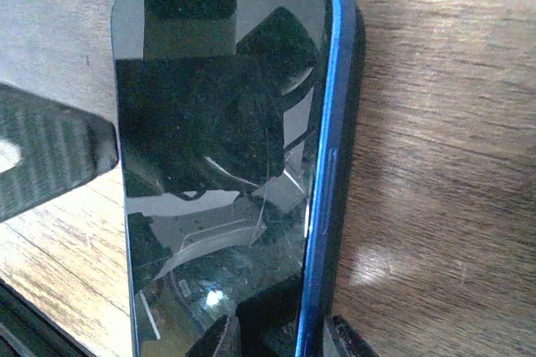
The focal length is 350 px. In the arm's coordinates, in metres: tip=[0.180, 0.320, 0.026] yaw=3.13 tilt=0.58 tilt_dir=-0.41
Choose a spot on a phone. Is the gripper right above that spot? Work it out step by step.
Phone: at (238, 96)
Spot straight below the gripper: (281, 336)
Offset right in the picture ≈ -0.005 m
Offset up in the picture ≈ 0.063 m
Picture right, in the arm's axes = (cos(yaw), sin(yaw)) = (cos(3.13), sin(3.13)) = (-1.000, 0.012)
Picture up, in the arm's axes = (-sin(yaw), cos(yaw)) = (-0.012, -1.000)
Move = offset right * picture right + offset up * picture up = -0.005 * (-1.000, 0.012) + 0.063 * (-0.012, -1.000) = (0.004, -0.063) m
Target = tip + move = (0.180, 0.320) + (0.004, -0.063) = (0.184, 0.257) m
Distance to move = sqrt(0.004^2 + (-0.063)^2) = 0.063 m
Lined up (within 0.02 m)? 0.063 >= 0.02, so no
